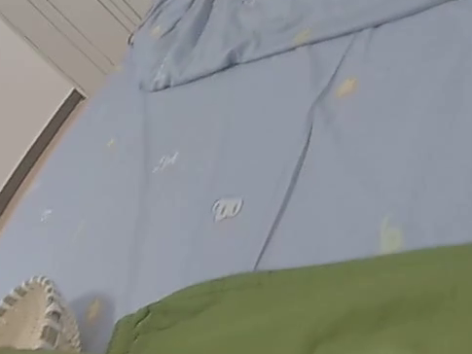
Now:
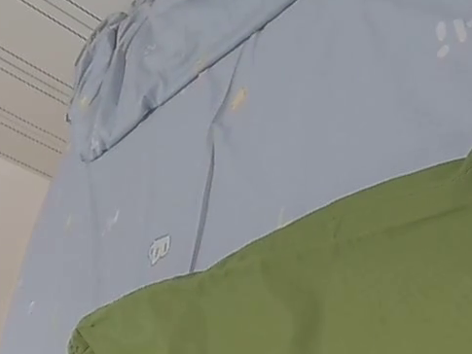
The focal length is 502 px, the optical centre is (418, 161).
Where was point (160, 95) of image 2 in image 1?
[248, 53]
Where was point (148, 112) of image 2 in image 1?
[230, 65]
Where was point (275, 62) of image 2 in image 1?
[393, 66]
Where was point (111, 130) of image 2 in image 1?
[182, 70]
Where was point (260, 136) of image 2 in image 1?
[368, 134]
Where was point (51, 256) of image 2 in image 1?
[82, 171]
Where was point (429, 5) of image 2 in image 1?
out of view
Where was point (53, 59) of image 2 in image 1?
out of view
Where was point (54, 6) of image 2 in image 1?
out of view
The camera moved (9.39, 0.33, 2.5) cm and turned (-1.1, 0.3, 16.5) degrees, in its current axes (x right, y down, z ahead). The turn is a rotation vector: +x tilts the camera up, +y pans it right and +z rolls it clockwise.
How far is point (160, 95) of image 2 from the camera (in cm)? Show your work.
Same point in image 1: (248, 53)
Lens distortion: too large to triangulate
Estimated depth ~ 73.8 cm
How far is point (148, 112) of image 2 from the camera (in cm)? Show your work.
Same point in image 1: (230, 65)
Lens distortion: too large to triangulate
Estimated depth ~ 76.5 cm
